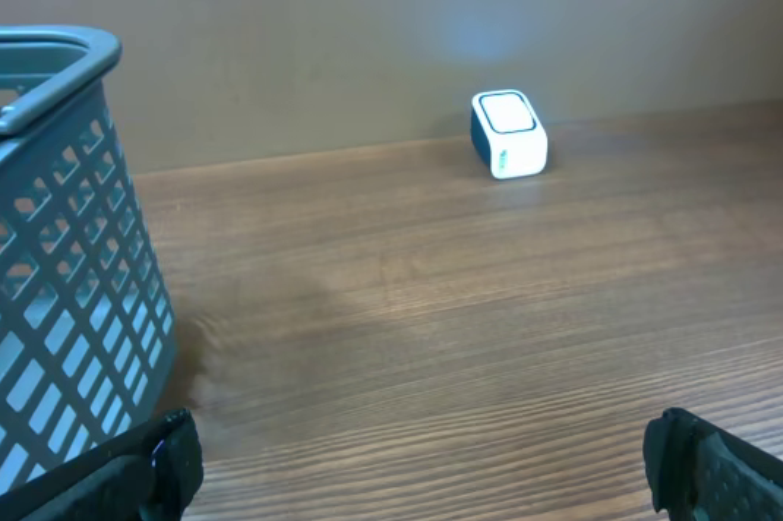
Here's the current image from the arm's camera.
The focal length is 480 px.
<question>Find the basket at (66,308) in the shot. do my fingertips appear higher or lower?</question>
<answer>lower</answer>
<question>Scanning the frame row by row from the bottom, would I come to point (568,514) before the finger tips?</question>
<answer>yes</answer>
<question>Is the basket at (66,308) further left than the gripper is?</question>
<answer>yes</answer>
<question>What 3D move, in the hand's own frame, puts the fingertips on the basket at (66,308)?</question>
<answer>21.4 centimeters left, then 7.2 centimeters down, then 16.6 centimeters forward</answer>
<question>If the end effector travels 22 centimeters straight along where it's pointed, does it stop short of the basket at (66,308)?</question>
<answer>no</answer>
